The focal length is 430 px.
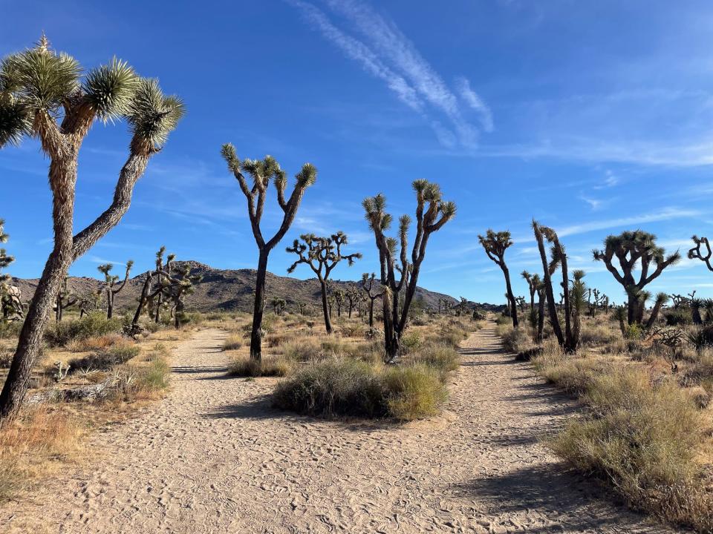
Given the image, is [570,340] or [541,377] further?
[570,340]

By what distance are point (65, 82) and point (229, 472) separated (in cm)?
700

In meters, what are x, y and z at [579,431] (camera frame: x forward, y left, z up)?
(5.51, -2.85, -2.10)

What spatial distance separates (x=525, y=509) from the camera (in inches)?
172

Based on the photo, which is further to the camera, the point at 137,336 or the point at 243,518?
the point at 137,336

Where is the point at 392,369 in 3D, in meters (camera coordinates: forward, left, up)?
(9.29, -0.78, -2.22)

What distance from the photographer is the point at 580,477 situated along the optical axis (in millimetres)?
5020

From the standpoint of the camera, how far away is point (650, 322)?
23.9 m

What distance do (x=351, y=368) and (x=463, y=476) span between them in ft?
13.8

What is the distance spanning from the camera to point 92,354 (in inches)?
534

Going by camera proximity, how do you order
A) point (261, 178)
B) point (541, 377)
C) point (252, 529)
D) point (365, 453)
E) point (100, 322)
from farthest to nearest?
point (100, 322), point (261, 178), point (541, 377), point (365, 453), point (252, 529)

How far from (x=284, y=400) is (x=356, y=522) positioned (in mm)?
4780

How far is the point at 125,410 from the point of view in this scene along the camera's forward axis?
8281 millimetres

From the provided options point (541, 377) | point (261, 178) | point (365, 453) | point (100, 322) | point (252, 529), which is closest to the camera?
point (252, 529)

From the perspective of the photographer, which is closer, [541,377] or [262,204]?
[541,377]

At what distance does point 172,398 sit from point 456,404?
20.6 feet

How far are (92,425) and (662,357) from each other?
15160 mm

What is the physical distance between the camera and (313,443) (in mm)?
6629

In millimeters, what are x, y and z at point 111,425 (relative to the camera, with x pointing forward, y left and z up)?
(7359, 4179, -2708)

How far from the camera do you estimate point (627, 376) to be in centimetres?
834

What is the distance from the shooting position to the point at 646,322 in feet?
92.6

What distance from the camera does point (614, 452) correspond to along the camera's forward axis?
15.9ft

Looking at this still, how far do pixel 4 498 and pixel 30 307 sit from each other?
3857mm
